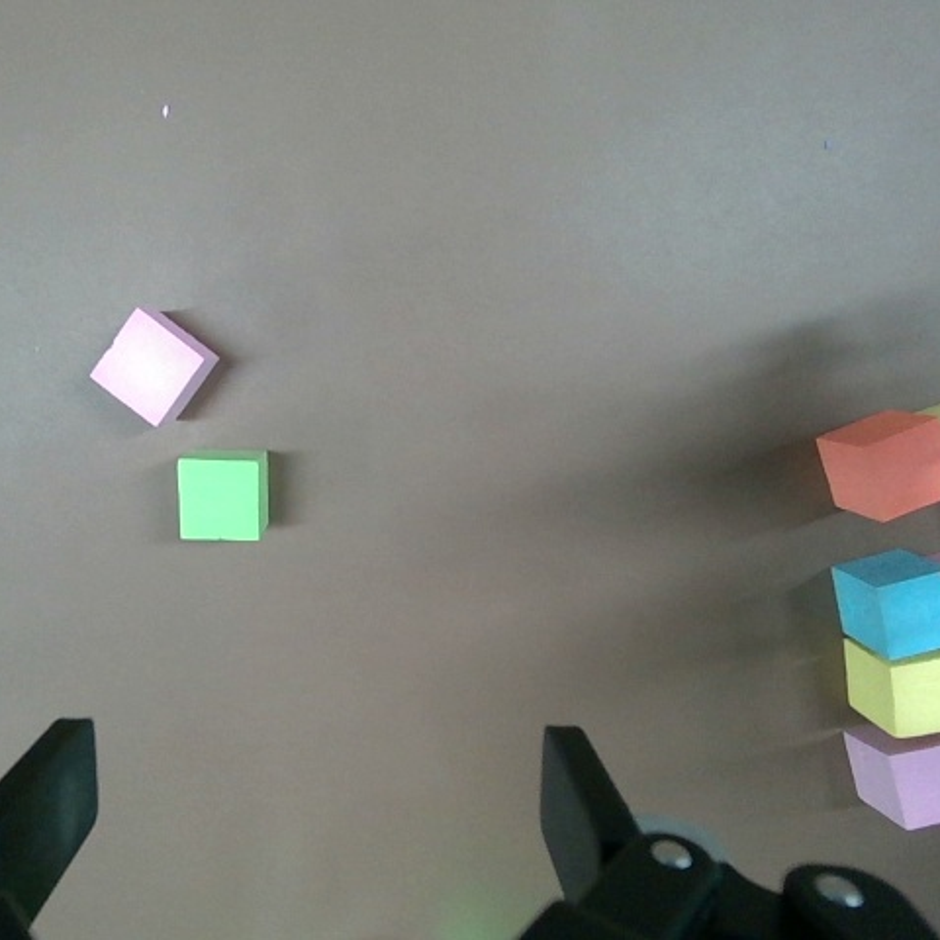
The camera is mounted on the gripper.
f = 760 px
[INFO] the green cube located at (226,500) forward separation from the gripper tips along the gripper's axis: 0.40 meters
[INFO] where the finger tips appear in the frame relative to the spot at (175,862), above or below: above
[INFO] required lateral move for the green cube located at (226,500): left
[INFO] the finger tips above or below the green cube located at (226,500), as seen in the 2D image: below
